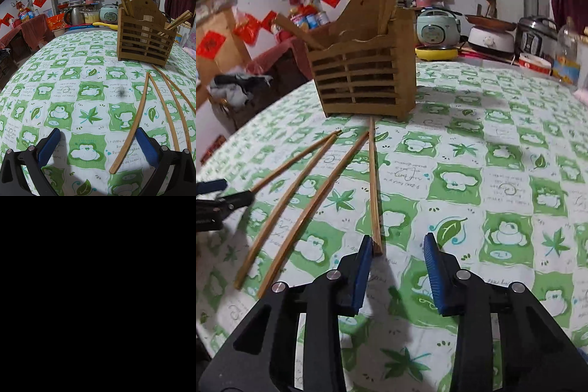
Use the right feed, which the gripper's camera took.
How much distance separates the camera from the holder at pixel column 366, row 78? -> 20.7 cm
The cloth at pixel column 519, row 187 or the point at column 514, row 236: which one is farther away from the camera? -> the cloth at pixel column 519, row 187
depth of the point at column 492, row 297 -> 5.9 cm
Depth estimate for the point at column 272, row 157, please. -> 22.7 cm
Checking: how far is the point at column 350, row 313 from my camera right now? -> 5.9 cm
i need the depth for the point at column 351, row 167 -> 18.6 cm
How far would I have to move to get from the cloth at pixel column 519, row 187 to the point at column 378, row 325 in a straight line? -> 15.8 cm
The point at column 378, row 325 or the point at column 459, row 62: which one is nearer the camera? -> the point at column 378, row 325
